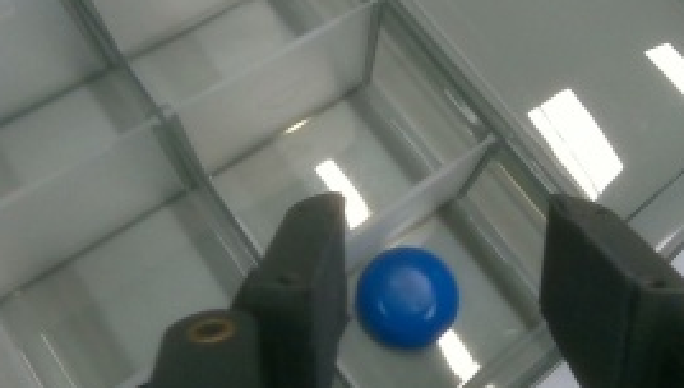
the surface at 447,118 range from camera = 18 cm.
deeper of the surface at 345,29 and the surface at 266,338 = The surface at 345,29.
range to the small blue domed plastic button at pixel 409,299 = 15 cm.
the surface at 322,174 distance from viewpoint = 17 cm.
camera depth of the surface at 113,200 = 15 cm.
